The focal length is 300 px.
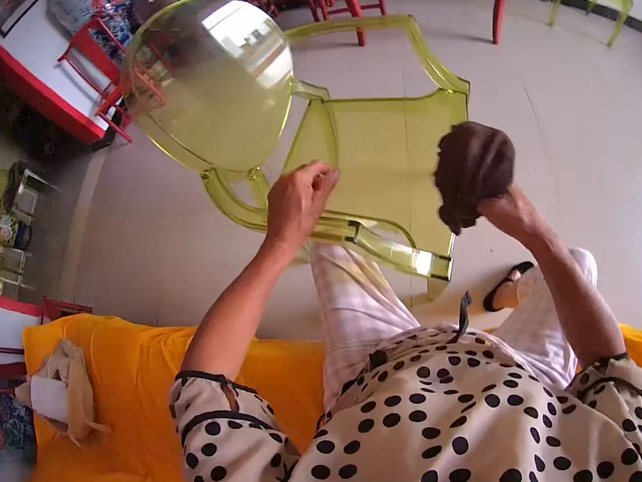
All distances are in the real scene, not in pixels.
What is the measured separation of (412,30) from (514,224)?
0.533 m

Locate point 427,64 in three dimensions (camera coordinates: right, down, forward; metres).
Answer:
(0.227, -0.425, 0.591)

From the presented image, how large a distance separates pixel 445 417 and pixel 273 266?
256mm

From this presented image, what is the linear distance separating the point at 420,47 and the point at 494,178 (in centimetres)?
47.6

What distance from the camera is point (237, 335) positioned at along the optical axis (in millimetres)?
332

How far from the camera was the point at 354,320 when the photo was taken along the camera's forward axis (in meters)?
0.534

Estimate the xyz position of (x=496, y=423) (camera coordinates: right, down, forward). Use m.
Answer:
(0.134, 0.147, 0.176)

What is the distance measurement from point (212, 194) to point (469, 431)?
0.505 meters

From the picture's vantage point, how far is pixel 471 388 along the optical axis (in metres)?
0.244

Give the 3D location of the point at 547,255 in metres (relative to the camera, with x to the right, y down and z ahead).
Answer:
(0.249, 0.012, 0.266)

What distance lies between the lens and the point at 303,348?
548mm

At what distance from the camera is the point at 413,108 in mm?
721

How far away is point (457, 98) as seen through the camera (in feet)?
2.122

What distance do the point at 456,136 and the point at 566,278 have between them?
217mm

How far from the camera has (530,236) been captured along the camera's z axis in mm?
274

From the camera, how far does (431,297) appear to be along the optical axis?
3.109 feet

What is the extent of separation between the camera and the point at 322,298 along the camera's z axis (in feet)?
1.905
